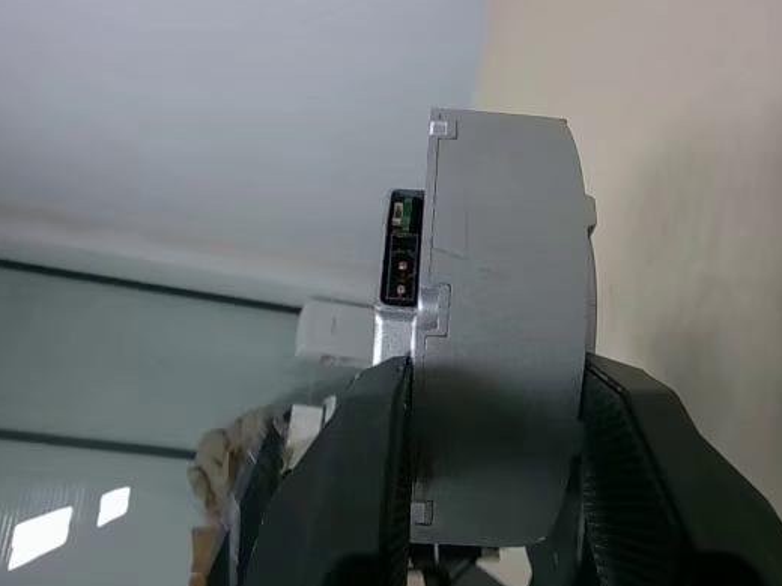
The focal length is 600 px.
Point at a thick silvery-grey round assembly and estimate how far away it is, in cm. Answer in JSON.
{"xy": [507, 338], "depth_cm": 9.0}
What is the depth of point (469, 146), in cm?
10.5
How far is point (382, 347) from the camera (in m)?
0.114
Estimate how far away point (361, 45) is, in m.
0.901
